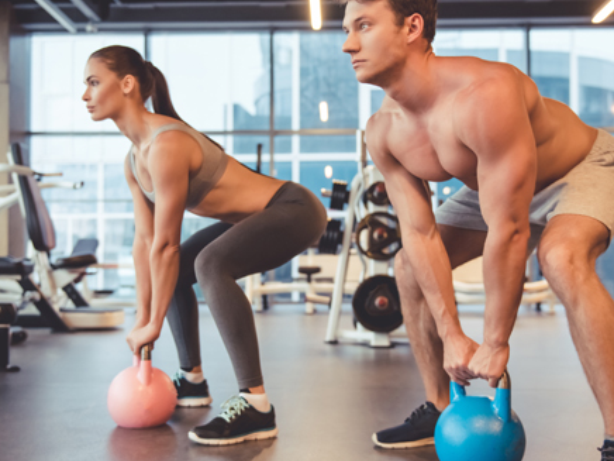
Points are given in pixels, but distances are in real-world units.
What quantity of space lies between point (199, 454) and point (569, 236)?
3.50 ft

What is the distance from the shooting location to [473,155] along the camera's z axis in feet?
4.88

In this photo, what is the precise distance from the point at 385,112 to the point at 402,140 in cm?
10

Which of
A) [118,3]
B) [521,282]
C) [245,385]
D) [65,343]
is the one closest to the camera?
[521,282]

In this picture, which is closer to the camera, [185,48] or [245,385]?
[245,385]

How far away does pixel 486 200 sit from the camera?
1.42m

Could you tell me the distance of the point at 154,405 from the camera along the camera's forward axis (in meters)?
2.04

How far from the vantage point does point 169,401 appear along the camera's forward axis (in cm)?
210

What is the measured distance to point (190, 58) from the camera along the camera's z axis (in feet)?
29.3

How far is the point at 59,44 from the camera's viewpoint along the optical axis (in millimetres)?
9030

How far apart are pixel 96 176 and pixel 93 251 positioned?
6.33 ft

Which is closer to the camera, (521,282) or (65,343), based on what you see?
(521,282)

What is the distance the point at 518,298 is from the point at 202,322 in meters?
4.63

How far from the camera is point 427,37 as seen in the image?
152 cm

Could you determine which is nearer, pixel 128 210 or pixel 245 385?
pixel 245 385

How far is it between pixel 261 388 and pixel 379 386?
0.91 m

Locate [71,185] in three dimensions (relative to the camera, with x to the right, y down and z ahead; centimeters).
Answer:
(-191, -36, 555)

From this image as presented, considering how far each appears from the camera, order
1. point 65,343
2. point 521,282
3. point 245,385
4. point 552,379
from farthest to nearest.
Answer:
1. point 65,343
2. point 552,379
3. point 245,385
4. point 521,282

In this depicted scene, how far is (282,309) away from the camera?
7375 mm

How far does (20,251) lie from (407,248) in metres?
7.90

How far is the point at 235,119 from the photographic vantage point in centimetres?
880

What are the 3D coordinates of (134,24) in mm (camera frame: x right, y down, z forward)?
(-2217, -2641, 8841)

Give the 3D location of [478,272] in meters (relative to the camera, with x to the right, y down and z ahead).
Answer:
(1.68, 0.42, 6.81)
